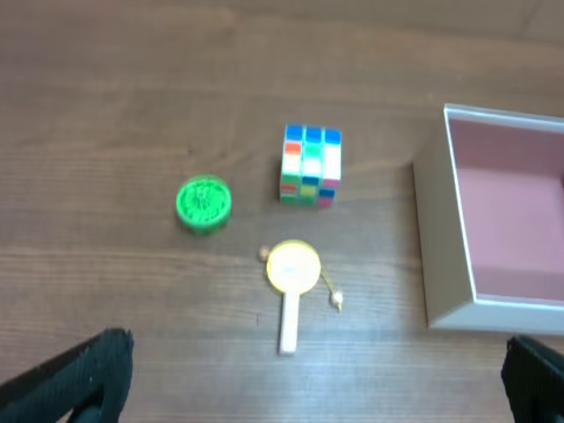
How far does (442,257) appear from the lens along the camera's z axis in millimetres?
326

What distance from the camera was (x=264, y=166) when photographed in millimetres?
424

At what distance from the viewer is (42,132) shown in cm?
43.3

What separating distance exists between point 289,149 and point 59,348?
0.846 ft

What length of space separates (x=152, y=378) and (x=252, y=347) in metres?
0.083

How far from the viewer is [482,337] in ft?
1.119

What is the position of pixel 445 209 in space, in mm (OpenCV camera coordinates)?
(145, -2, 325)

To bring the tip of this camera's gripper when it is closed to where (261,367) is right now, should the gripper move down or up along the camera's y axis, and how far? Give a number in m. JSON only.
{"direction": "down", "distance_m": 0.098}

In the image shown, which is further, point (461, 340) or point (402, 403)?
point (461, 340)

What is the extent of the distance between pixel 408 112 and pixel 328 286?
0.838 feet

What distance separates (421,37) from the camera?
0.546 meters

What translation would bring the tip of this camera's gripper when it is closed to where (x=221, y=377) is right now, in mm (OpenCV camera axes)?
(-58, 104, 227)

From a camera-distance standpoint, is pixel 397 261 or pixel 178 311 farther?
pixel 397 261

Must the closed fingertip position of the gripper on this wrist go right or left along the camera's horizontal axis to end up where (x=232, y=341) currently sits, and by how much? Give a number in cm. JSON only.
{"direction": "left", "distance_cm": 5.1}

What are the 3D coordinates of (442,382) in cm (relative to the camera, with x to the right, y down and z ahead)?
(14.2, 15.1, 32.3)

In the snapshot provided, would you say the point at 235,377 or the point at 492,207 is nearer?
the point at 235,377

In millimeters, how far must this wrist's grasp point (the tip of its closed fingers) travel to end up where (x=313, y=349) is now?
256

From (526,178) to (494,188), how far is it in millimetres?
49

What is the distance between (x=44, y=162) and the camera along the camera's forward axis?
41.5 cm

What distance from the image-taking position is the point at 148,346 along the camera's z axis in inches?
13.08

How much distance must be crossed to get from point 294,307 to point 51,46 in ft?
1.448

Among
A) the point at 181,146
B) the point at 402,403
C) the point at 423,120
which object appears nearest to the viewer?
the point at 402,403

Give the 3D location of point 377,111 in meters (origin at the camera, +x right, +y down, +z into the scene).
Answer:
(0.121, -0.127, 0.472)

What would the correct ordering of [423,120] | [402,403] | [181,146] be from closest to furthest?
[402,403] < [181,146] < [423,120]

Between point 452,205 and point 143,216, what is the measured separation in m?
0.291

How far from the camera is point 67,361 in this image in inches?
3.07

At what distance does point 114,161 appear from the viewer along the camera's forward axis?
1.375 feet
